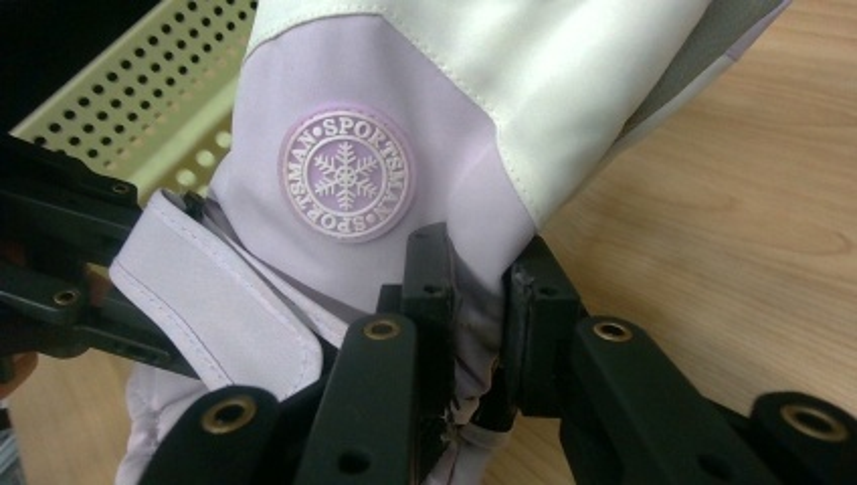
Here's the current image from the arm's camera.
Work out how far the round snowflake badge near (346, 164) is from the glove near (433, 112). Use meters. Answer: ~0.02 m
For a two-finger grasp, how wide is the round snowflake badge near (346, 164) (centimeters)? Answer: ~3 cm
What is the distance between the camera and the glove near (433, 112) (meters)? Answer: ~0.09 m
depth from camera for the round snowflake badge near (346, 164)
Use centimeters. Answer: ~9 cm
